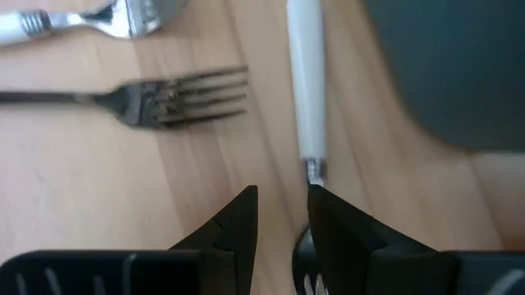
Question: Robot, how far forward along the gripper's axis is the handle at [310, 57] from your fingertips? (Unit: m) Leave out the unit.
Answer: 0.038

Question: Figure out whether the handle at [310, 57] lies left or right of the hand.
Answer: right

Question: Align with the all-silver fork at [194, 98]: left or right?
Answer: left

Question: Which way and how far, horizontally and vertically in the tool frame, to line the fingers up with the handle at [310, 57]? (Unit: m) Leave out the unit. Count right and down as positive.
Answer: 0.013, -0.052

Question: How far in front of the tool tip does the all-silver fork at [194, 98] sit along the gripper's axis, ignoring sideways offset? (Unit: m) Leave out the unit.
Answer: 0.036

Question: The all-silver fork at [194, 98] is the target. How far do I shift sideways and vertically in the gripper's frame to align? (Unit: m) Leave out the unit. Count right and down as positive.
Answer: -0.044, -0.033

